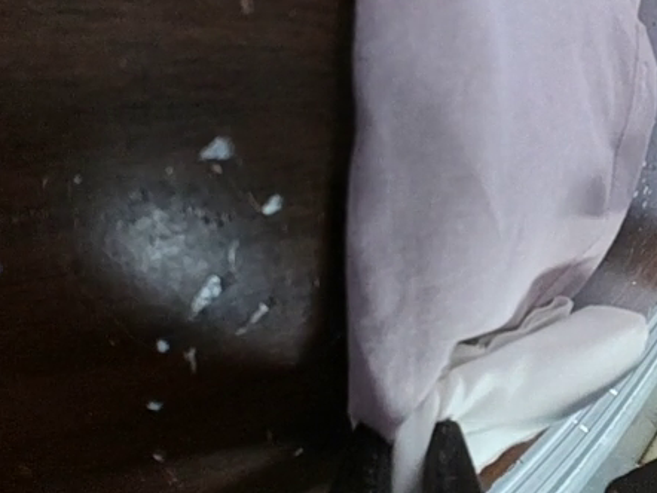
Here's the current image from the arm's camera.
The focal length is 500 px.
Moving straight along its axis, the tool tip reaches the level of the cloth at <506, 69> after 2.8 centimetres.
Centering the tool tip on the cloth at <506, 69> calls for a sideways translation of 1.8 centimetres right.
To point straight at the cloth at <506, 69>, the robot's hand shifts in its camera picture up.
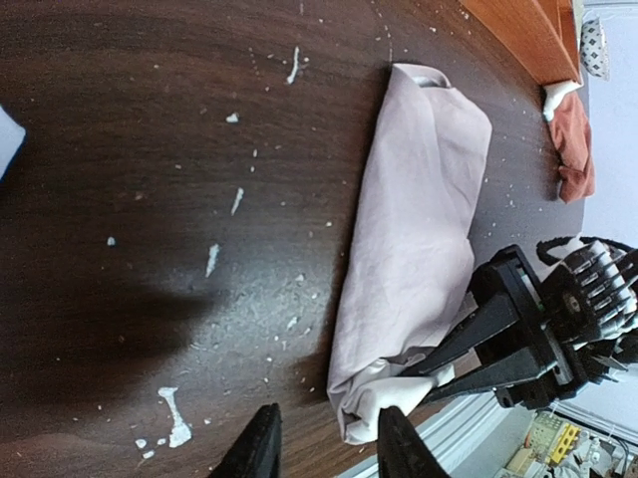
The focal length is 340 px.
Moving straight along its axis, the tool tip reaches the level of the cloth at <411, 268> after 8.0 centimetres.
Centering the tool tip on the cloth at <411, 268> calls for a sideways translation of 3.8 centimetres right.
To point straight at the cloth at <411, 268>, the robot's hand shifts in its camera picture up.
